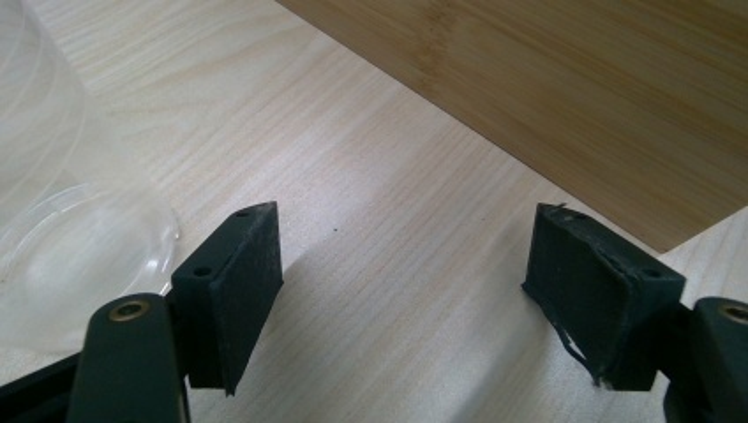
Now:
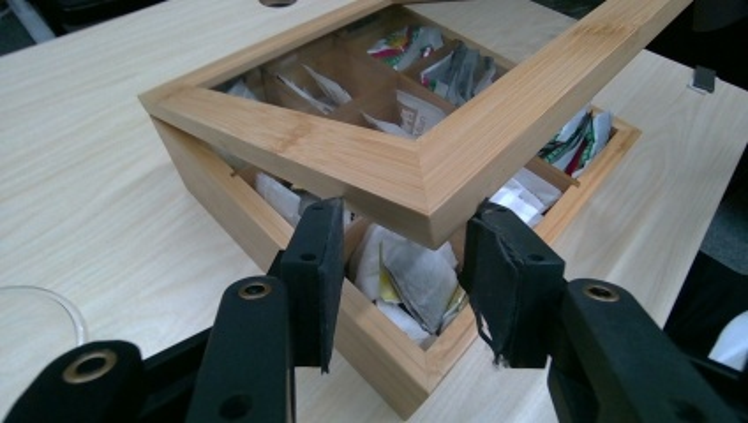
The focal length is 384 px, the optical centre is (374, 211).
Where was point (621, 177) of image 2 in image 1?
out of view
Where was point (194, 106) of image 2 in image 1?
out of view
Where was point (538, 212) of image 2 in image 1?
out of view
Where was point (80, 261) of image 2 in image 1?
[41, 45]
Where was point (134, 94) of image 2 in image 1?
out of view
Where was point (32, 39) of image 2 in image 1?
out of view
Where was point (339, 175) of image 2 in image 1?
moved
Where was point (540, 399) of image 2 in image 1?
out of view
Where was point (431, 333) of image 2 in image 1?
out of view
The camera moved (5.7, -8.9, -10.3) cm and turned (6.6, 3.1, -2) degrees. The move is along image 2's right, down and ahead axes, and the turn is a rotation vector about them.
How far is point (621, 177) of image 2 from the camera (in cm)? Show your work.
In image 1: out of view, so can't triangulate
Depth by eye: about 33.0 cm
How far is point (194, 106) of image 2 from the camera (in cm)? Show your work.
In image 1: out of view, so can't triangulate
Depth by eye: about 20.7 cm
